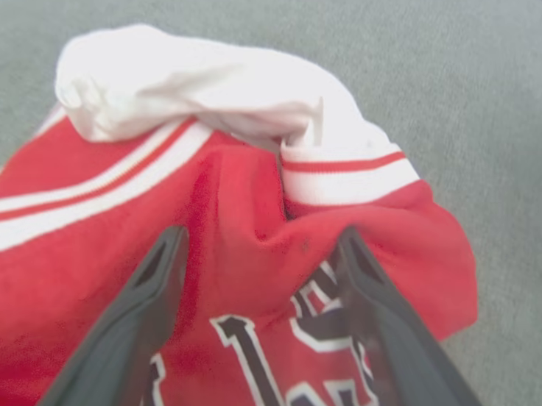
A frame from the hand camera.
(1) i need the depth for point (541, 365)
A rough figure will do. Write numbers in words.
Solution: One hundred sixty-six millimetres
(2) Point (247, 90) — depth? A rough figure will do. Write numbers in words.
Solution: One hundred twenty-seven millimetres
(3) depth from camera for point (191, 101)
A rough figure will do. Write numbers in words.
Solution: One hundred thirty-two millimetres
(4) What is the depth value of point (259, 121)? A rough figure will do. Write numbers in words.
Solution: One hundred thirty-three millimetres
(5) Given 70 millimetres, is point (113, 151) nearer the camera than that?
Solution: No
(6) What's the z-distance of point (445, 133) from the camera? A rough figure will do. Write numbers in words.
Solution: Two hundred eighteen millimetres
